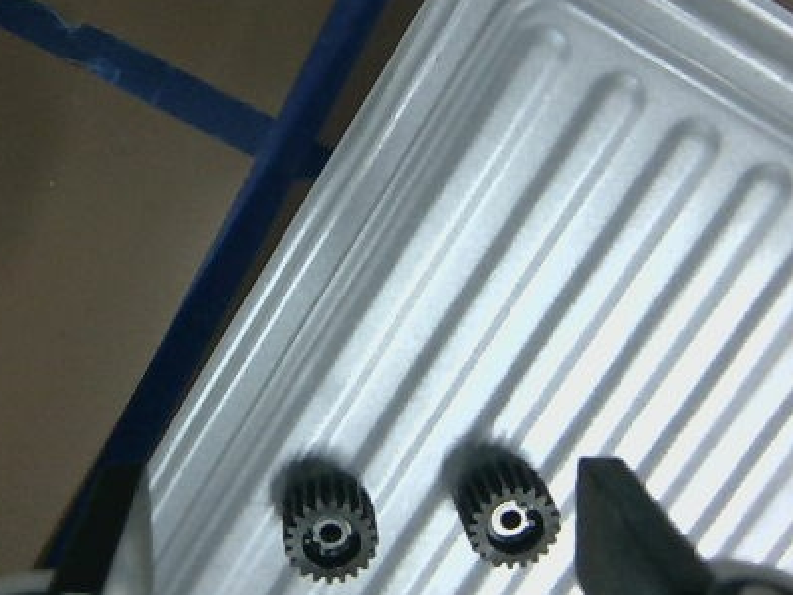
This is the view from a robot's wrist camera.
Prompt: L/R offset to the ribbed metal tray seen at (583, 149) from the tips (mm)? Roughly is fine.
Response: right: 53

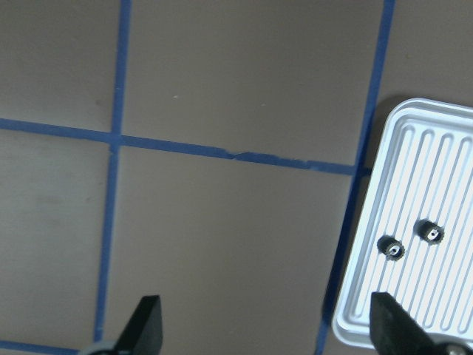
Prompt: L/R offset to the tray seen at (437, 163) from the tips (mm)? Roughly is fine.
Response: right: 182

